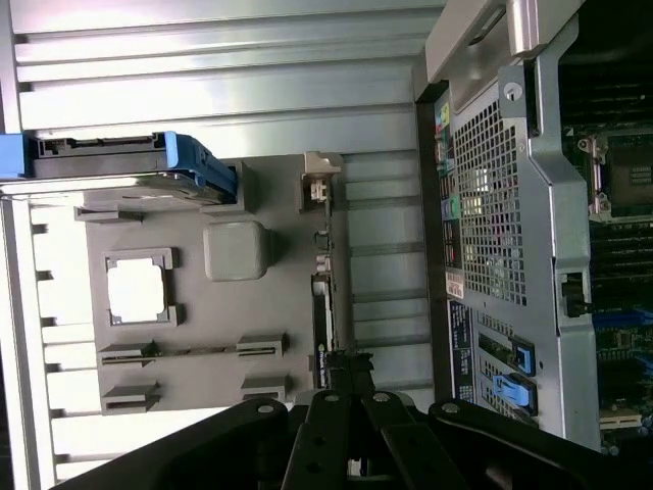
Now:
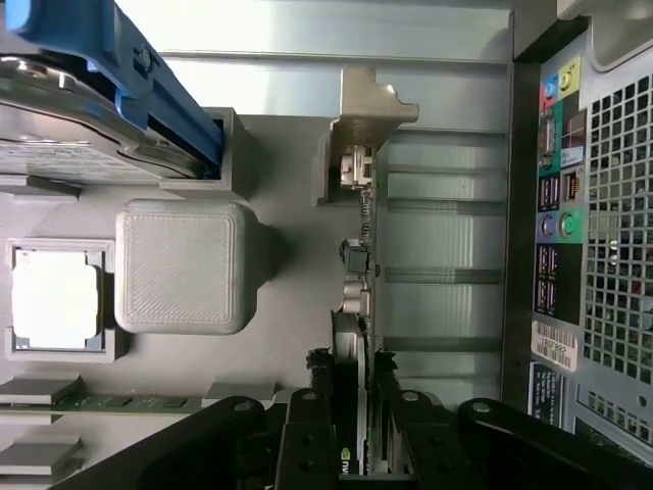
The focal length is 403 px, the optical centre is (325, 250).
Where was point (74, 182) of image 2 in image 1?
[139, 212]
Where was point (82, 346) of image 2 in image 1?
[155, 318]
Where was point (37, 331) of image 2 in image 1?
[125, 310]
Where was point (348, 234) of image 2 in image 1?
[318, 228]
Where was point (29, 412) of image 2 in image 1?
[128, 361]
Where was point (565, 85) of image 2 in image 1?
[444, 119]
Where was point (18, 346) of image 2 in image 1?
[114, 322]
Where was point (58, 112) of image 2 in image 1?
[166, 187]
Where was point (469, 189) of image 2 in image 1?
[398, 189]
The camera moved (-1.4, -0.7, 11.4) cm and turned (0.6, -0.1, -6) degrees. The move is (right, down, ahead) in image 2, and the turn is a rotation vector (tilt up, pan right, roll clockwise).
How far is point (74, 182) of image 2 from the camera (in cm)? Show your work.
Match in image 1: (139, 212)
Lens distortion: small
Corrected for the turn = (139, 212) rotated by (-0.6, 0.1, 6) degrees = (145, 197)
Disparity in x = 145 - 74 = 71 px
Pixels from centre = 145 - 325 = -180 px
Depth = (focal length * move right - pixels from centre * move ahead) / disparity = (403 * (-1.4) - (-180) * 11.4) / 71 = (-564.2 - (-2052)) / 71 = 1487.8 / 71 = 21.0 cm
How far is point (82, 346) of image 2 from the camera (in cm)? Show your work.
Match in image 1: (155, 318)
Lens distortion: small
Corrected for the turn = (155, 318) rotated by (-0.6, 0.1, 6) degrees = (149, 304)
Disparity in x = 149 - 82 = 67 px
Pixels from centre = 149 - 325 = -176 px
Depth = (focal length * move right - pixels from centre * move ahead) / disparity = (403 * (-1.4) - (-176) * 11.4) / 67 = (-564.2 - (-2006.4)) / 67 = 1442.2 / 67 = 21.5 cm
